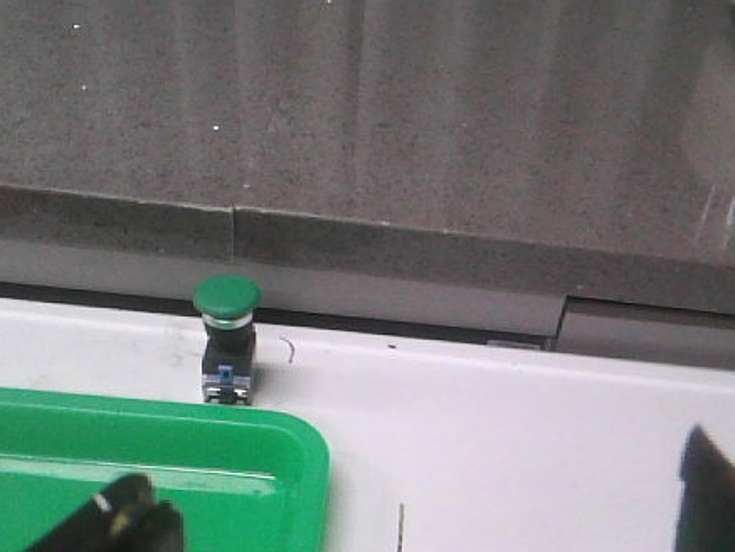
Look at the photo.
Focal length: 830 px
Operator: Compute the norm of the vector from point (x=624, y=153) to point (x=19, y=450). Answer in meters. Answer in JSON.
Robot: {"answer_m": 0.47}
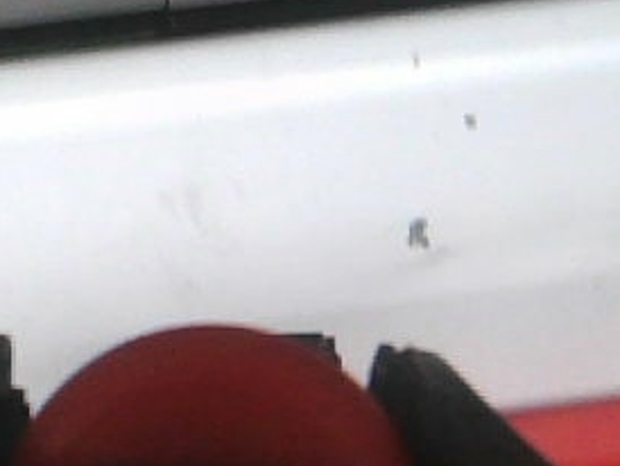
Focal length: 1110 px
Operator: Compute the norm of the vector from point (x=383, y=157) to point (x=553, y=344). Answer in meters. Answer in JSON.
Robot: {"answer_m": 0.06}
